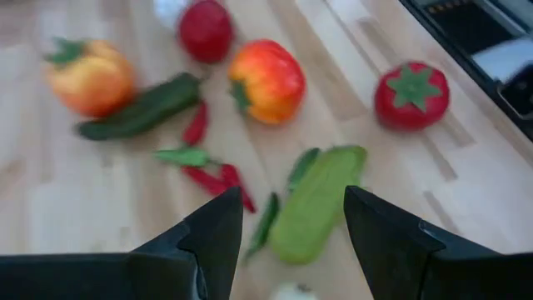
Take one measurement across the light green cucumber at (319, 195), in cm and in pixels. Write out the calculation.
Physical span ≈ 10.8 cm
Edge pixels: (284, 260), (347, 146)
Span in pixels = √((347 - 284)² + (260 - 146)²) = 130 px
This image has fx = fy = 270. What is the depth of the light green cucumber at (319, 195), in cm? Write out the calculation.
Depth = focal length × physical span / span in pixels = 270 × 10.8 / 130 = 22.4 cm
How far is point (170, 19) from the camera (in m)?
0.331
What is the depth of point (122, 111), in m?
0.273
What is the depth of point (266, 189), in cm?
26.1
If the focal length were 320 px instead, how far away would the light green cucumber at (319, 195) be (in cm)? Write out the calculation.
Depth = focal length × physical span / span in pixels = 320 × 10.8 / 130 = 26.6 cm
